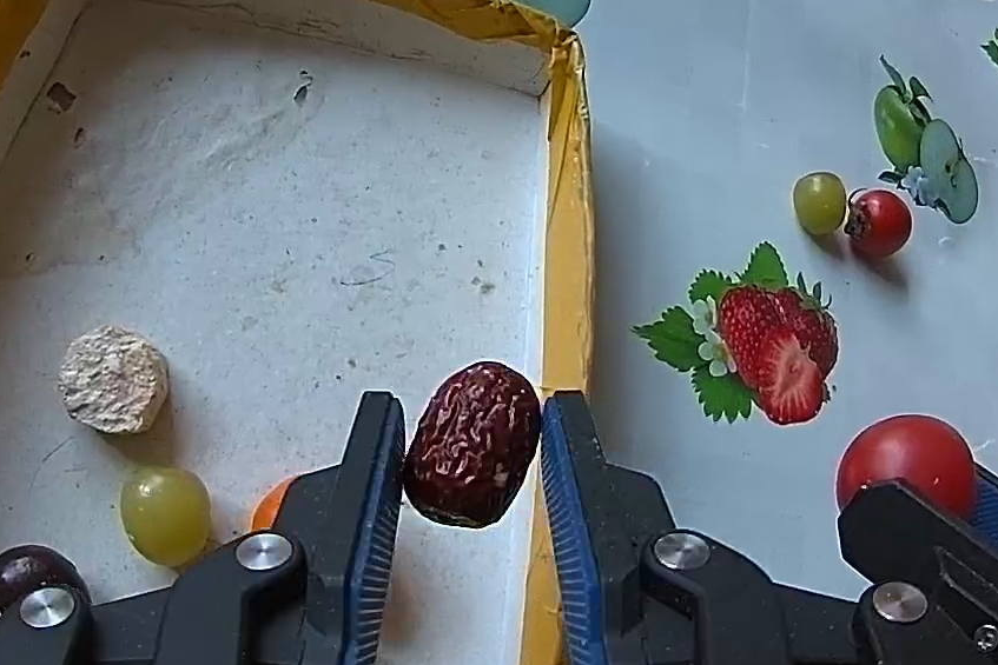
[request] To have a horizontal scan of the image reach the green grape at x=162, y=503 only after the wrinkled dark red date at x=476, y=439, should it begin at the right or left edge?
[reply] Right
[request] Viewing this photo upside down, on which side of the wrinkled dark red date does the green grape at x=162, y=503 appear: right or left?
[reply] Right
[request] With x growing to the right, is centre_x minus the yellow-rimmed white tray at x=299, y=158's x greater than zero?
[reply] Yes
